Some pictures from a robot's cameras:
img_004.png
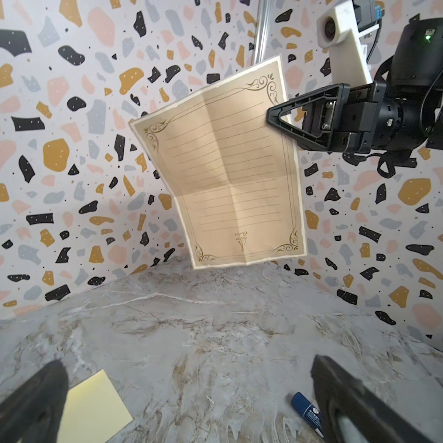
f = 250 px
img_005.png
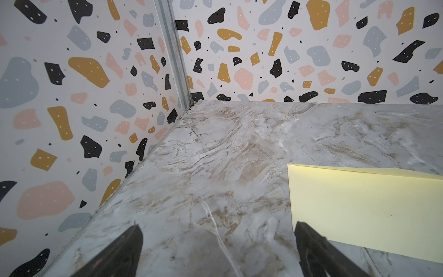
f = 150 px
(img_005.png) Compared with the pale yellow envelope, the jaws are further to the left in the image.
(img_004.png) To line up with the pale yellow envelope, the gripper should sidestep left.
